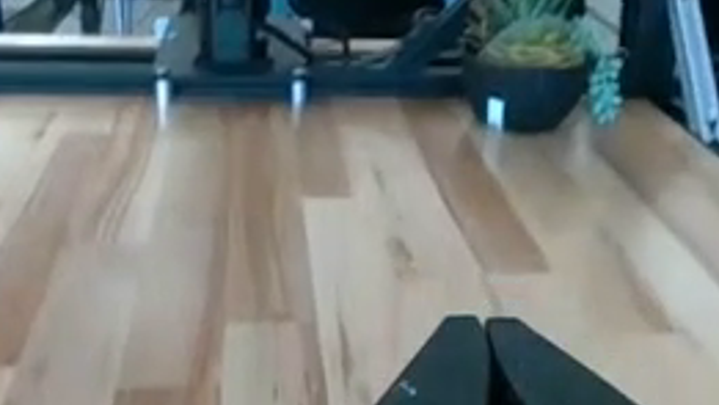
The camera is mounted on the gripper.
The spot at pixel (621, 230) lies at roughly 543 millimetres from the camera.
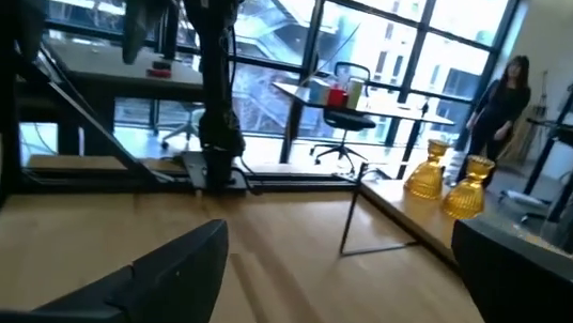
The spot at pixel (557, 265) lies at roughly 68 millimetres from the camera.
